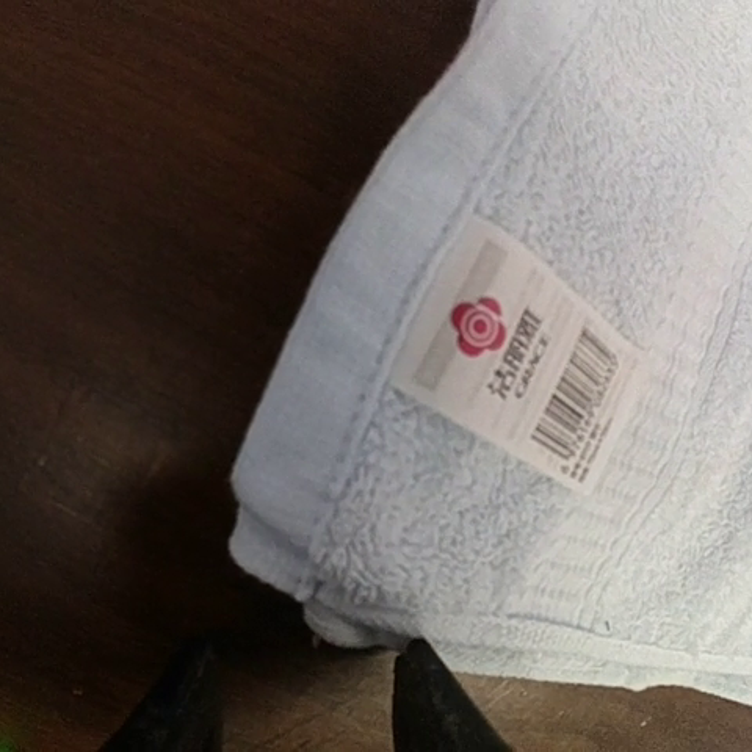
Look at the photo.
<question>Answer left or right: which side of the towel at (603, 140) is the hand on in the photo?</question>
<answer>Left</answer>
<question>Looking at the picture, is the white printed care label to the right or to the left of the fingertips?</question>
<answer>Right</answer>
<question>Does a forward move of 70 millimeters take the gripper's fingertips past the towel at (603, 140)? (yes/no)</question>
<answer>Yes</answer>
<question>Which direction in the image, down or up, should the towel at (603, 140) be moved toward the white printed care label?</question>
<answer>Down</answer>
